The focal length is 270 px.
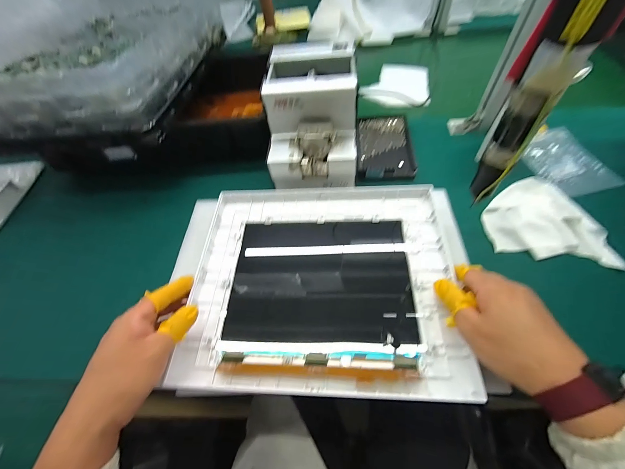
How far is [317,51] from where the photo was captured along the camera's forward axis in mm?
387

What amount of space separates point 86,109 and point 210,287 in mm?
287

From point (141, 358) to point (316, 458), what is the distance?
12.67 inches

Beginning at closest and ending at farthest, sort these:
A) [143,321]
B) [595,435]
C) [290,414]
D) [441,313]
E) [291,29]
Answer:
[595,435], [143,321], [441,313], [290,414], [291,29]

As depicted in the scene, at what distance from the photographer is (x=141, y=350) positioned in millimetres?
237

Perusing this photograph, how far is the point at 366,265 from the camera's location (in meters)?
1.041

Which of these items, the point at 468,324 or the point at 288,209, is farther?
the point at 288,209

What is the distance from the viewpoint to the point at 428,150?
0.485m

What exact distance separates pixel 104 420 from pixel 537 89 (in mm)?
429

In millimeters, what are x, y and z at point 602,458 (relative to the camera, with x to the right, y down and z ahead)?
(195, 150, 180)

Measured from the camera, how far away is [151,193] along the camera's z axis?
648 mm

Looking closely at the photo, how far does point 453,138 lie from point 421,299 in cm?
32.6

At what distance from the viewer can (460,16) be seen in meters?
0.730

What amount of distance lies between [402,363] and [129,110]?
0.453 meters

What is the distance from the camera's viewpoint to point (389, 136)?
1.534 ft

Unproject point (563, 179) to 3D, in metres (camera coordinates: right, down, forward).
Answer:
(0.373, -0.082, 0.398)

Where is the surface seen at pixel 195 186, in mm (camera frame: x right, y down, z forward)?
(-304, -125, 698)

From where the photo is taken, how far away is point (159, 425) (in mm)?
708

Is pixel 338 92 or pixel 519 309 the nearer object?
pixel 519 309

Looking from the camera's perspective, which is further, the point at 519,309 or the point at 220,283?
the point at 220,283

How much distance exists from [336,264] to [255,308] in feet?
1.506

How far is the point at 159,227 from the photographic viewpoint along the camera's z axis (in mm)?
689

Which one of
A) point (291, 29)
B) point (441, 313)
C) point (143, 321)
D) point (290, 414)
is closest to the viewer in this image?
point (143, 321)
